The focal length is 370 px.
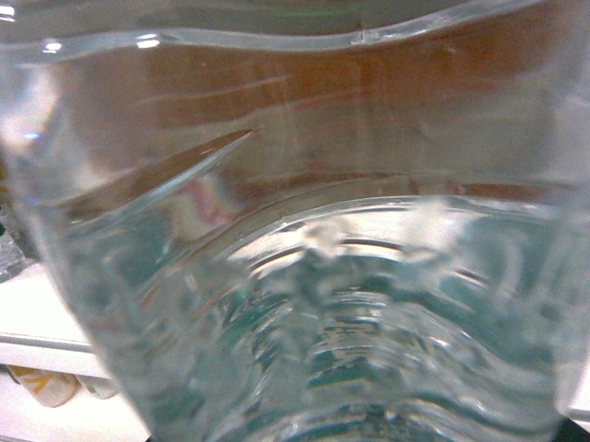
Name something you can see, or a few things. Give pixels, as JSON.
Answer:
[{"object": "clear ribbed plastic water bottle", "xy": [304, 277]}]

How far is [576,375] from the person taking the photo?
0.643 feet

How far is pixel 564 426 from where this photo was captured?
80mm

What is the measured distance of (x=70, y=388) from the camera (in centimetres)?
65.6

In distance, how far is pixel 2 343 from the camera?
423mm
